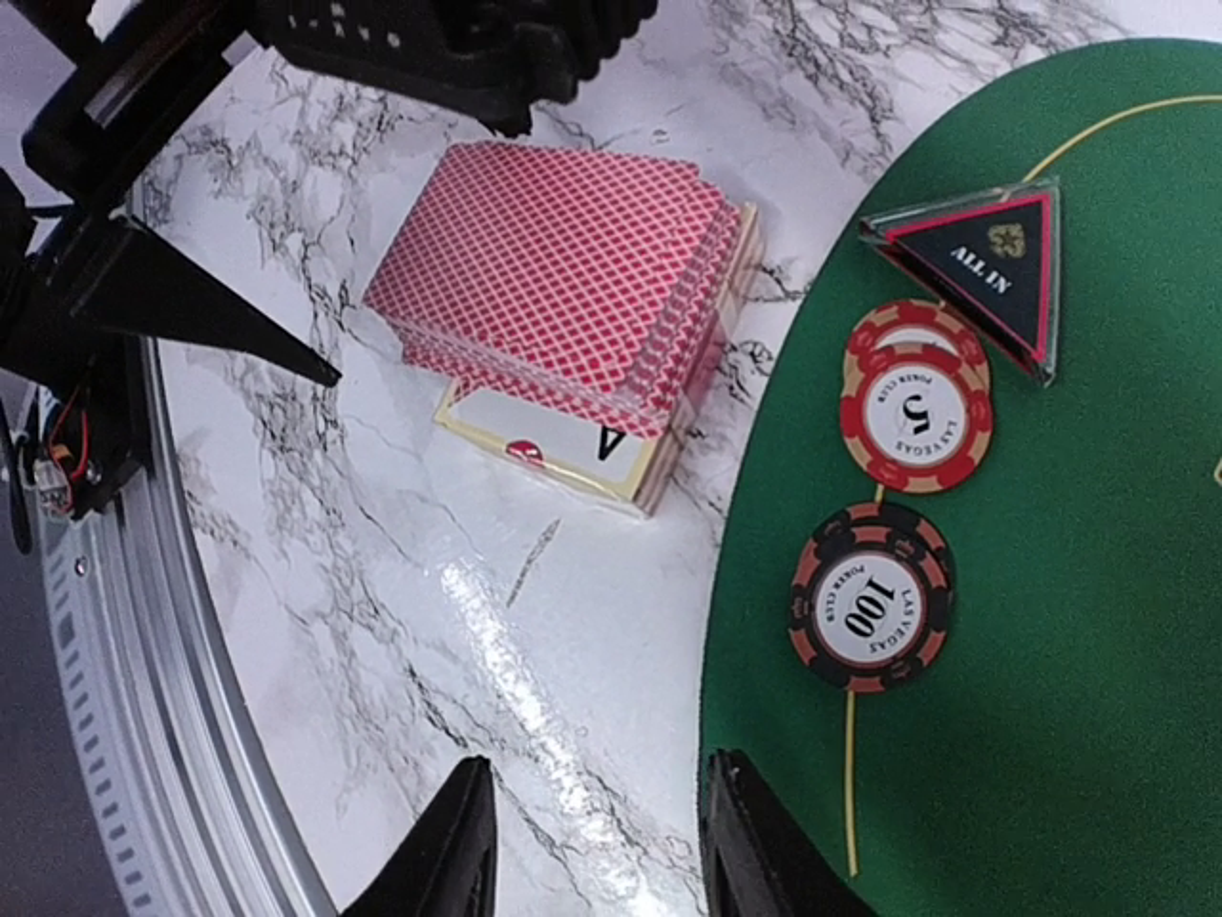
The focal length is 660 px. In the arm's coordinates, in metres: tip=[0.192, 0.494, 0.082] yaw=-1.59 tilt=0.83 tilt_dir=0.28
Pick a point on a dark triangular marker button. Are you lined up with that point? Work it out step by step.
Dark triangular marker button: pixel (982, 249)
Spot straight below the gripper: (683, 741)
Error right in the image ~ 0.098 m
Error up in the image ~ 0.125 m
Image right, in the arm's axes = (cos(yaw), sin(yaw)) = (cos(-1.59), sin(-1.59)) = (-0.019, -1.000)
Image up, in the arm's axes = (-sin(yaw), cos(yaw)) = (1.000, -0.019)
Move = error right * image right + error up * image up = 0.098 * (-0.019, -1.000) + 0.125 * (1.000, -0.019) = (0.123, -0.100) m
Goal = tip + move = (0.192, 0.494) + (0.123, -0.100) = (0.315, 0.394) m
Distance to move = sqrt(0.123**2 + (-0.100)**2) = 0.159 m
Lined up (within 0.02 m)? 0.159 >= 0.02, so no
